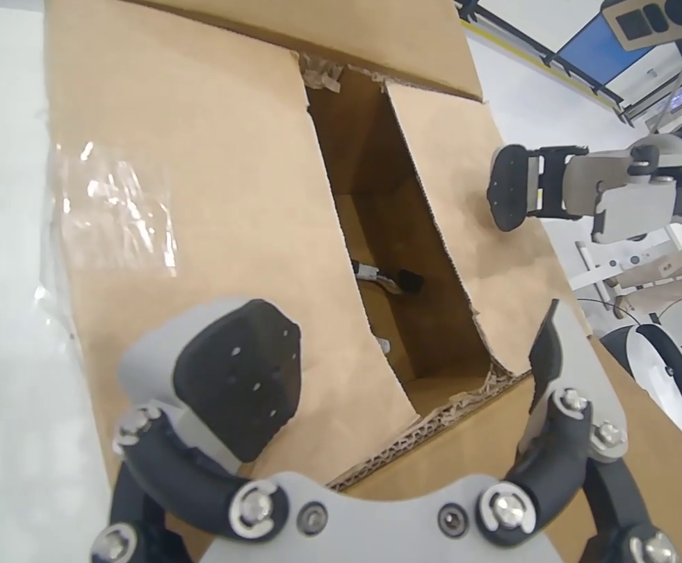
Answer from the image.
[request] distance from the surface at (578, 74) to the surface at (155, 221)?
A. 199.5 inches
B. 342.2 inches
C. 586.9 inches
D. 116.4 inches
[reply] A. 199.5 inches
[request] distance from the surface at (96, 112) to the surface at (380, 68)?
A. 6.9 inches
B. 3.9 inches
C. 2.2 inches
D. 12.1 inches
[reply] A. 6.9 inches
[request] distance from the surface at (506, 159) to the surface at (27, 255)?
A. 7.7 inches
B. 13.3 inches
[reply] B. 13.3 inches
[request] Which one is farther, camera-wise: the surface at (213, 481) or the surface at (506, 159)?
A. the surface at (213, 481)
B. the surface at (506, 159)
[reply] B. the surface at (506, 159)
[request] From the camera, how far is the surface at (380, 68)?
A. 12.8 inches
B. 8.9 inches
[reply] B. 8.9 inches
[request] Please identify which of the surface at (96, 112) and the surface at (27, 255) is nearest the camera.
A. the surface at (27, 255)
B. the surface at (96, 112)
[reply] B. the surface at (96, 112)
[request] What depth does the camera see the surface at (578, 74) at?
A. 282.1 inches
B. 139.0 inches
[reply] B. 139.0 inches
